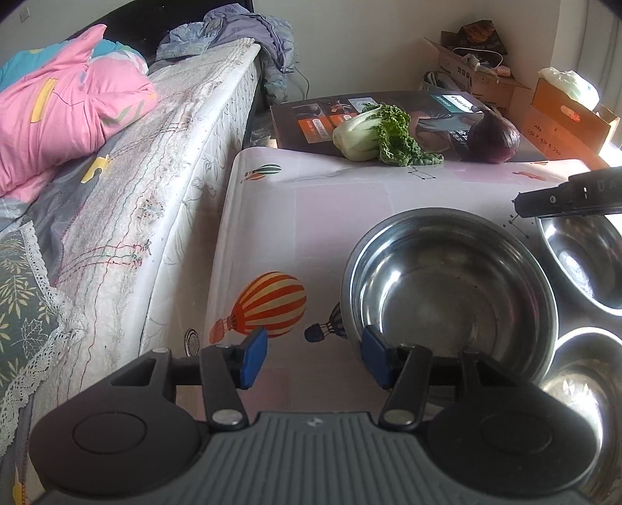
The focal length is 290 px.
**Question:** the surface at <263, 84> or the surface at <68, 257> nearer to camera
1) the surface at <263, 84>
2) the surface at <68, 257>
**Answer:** 2)

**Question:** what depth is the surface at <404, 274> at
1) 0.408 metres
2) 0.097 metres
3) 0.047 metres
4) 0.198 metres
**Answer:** 4)

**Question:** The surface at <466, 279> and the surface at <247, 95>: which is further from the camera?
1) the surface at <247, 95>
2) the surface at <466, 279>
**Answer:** 1)

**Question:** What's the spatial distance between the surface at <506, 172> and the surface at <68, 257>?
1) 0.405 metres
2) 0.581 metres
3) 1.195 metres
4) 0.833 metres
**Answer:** 2)

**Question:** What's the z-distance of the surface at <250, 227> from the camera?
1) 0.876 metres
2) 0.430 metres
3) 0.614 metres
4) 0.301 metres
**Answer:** 4)

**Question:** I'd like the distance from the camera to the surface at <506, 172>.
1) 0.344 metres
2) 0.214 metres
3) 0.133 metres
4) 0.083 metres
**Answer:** 1)

